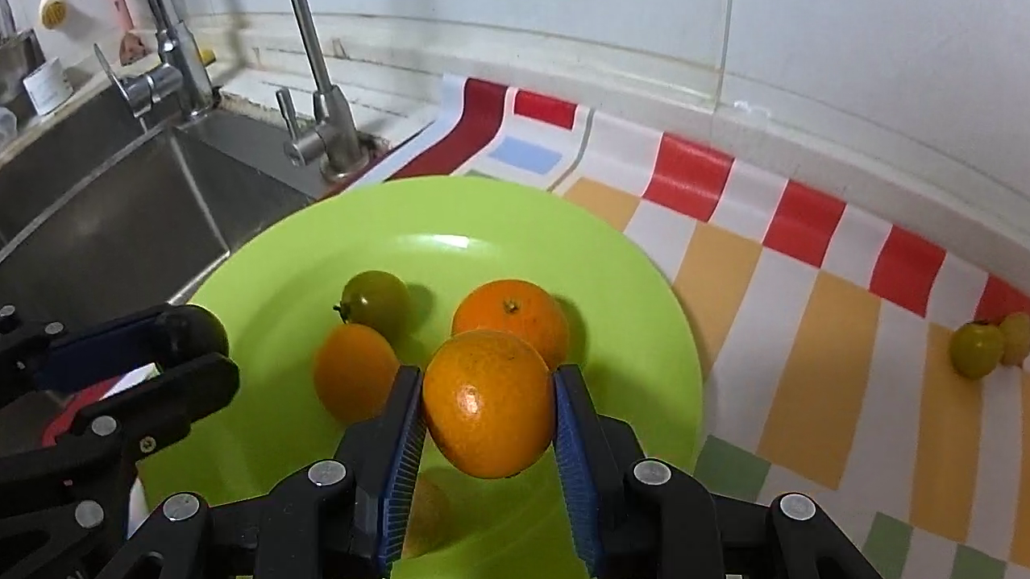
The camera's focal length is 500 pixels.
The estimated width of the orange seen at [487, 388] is 1.2in.
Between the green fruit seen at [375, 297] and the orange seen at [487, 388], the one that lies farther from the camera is the green fruit.
